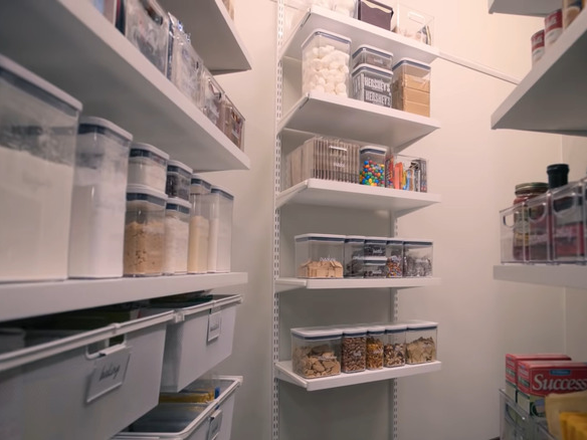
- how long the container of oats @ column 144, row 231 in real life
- Roughly 15.3 cm
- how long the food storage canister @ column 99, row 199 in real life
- Roughly 23.4 cm
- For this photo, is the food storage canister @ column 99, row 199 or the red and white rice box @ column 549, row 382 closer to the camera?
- The food storage canister
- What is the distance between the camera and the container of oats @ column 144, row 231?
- Roughly 83.5 cm
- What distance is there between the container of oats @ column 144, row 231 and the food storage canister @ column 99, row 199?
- Roughly 13.3 cm
